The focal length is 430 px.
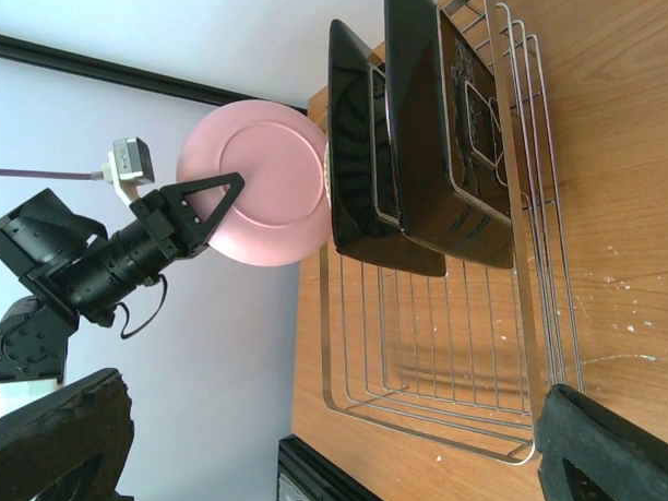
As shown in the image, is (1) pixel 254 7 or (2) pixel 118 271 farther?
(1) pixel 254 7

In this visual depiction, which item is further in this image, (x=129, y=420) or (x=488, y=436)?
(x=488, y=436)

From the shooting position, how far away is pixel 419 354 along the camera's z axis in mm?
564

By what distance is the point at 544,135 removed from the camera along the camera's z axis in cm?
42.4

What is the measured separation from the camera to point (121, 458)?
0.302ft

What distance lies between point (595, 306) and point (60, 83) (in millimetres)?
898

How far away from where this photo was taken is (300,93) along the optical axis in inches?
35.31

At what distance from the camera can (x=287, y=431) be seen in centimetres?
95.2

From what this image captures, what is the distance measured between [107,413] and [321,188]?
1.364 ft

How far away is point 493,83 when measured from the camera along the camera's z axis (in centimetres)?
38.7

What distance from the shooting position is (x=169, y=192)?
416 mm

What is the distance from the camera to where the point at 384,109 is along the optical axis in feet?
1.246

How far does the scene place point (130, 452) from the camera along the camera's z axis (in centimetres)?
79.3

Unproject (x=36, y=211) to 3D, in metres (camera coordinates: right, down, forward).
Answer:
(-0.268, -0.035, 0.379)

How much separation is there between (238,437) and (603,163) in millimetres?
830

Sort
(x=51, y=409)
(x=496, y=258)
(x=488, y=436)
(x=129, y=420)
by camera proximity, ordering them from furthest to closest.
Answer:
(x=488, y=436) → (x=496, y=258) → (x=129, y=420) → (x=51, y=409)

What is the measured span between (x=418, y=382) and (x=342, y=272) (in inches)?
9.51

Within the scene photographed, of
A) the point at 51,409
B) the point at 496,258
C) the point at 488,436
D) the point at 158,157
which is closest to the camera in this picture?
the point at 51,409

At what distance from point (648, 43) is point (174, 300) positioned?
31.89 inches

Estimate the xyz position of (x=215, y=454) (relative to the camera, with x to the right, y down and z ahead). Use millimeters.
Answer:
(-243, 419, 872)

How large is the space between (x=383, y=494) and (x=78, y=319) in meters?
0.472

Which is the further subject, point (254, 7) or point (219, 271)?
point (219, 271)

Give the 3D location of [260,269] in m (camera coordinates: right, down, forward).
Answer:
(-0.161, 0.041, 0.938)
